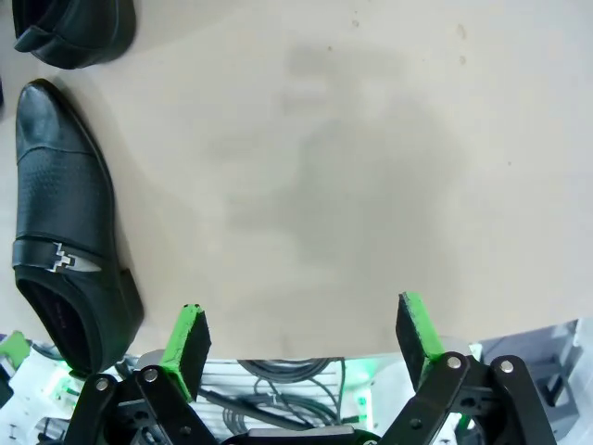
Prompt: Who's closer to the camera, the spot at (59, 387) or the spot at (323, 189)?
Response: The spot at (323, 189)

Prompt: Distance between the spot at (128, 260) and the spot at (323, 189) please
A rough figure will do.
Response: 20 centimetres

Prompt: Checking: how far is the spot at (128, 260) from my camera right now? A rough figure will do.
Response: 30 centimetres

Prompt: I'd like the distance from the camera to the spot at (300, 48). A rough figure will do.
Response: 21 centimetres

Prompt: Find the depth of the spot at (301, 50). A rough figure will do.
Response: 21 centimetres

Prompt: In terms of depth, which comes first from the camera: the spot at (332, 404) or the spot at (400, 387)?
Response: The spot at (400, 387)

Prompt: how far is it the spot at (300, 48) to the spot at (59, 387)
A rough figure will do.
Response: 82 centimetres

